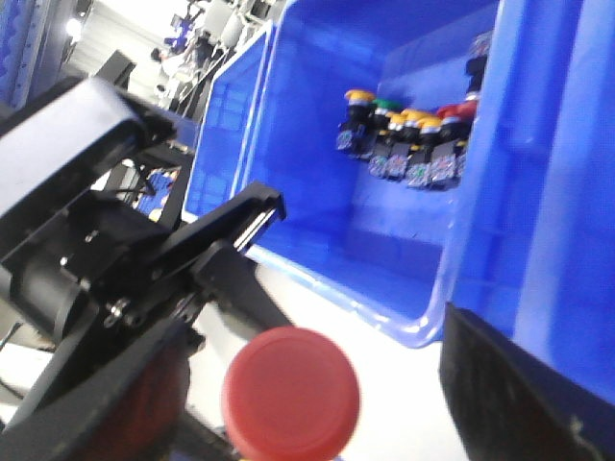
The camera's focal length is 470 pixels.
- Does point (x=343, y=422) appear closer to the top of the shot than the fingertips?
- No.
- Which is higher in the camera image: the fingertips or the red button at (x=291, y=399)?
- The fingertips are higher in the camera image.
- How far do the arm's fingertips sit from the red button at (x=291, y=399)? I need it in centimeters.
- 1.4 centimeters from the fingertips.
